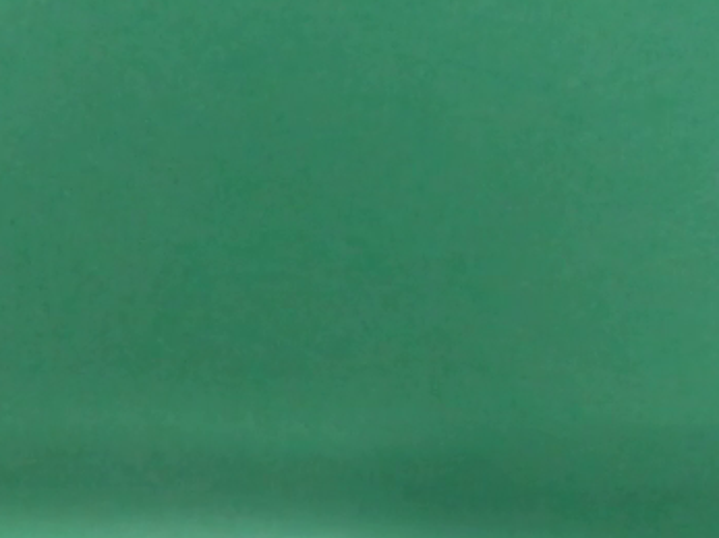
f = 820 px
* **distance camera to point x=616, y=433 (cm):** 8.3
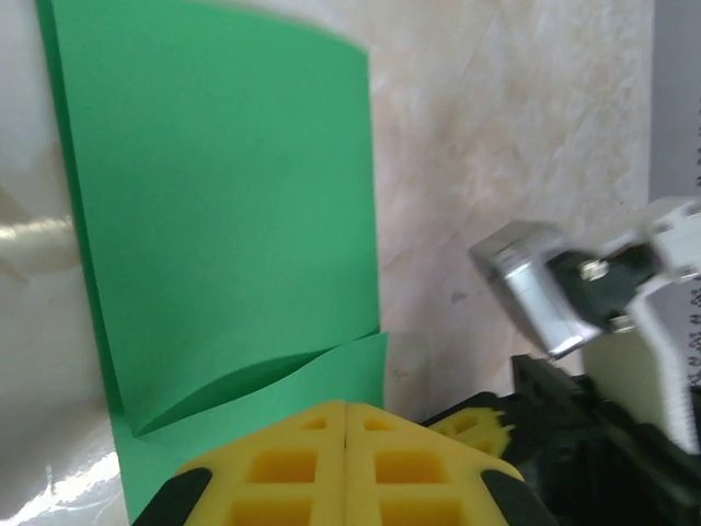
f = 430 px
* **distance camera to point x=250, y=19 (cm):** 11.9
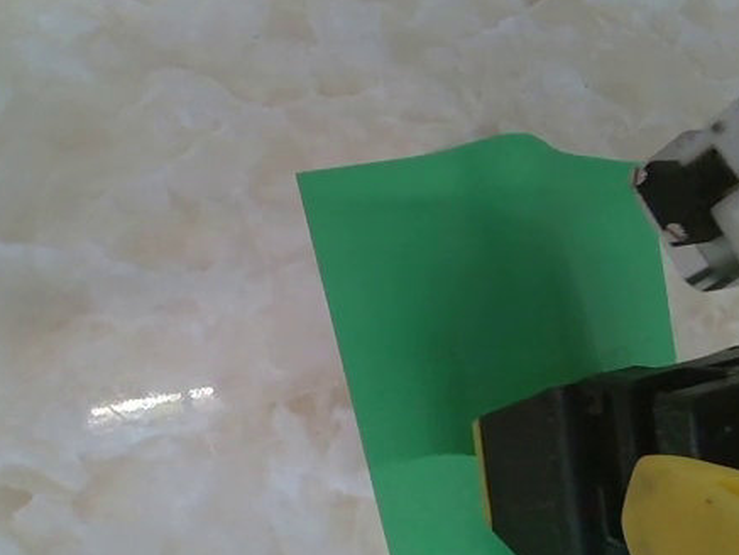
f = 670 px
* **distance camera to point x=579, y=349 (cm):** 29.4
